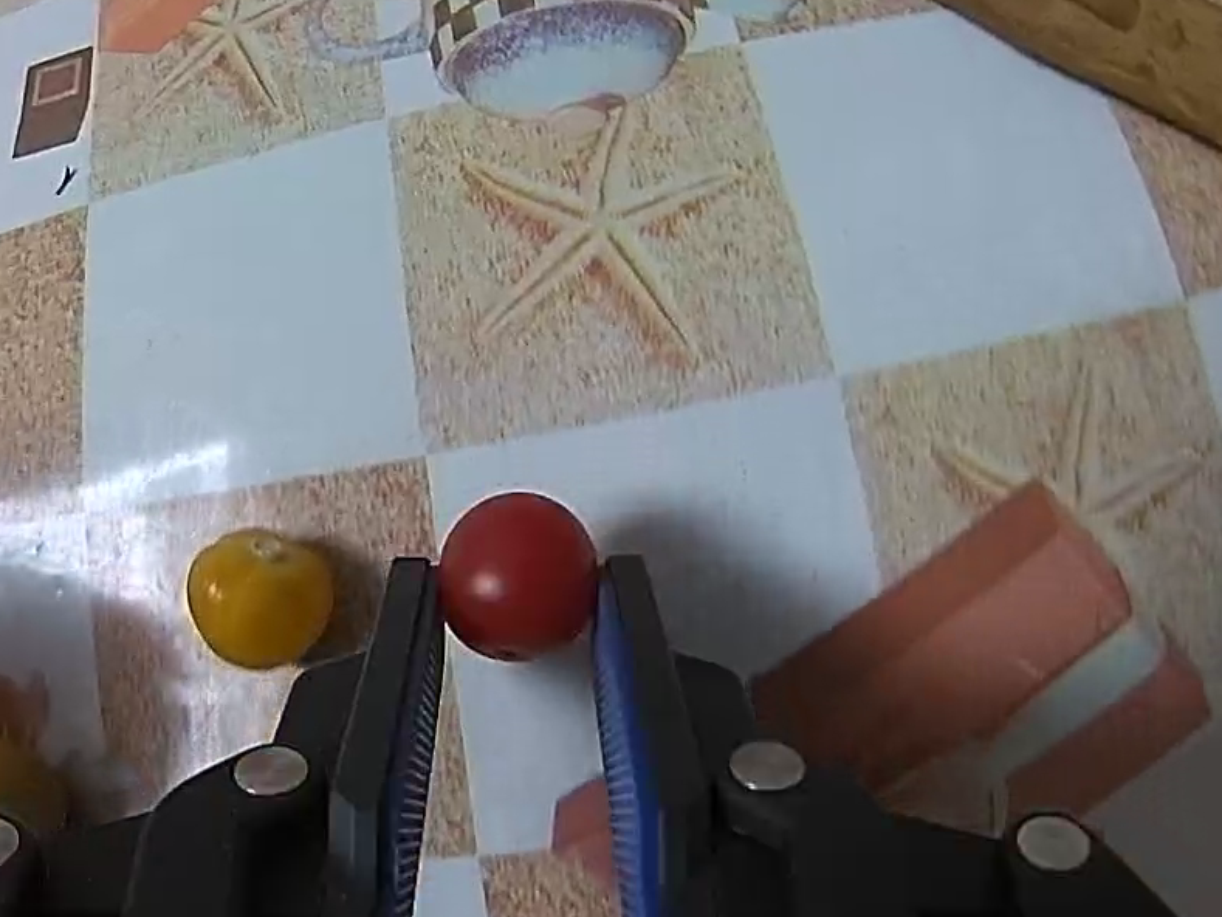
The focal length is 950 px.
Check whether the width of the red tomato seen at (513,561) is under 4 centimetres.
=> Yes
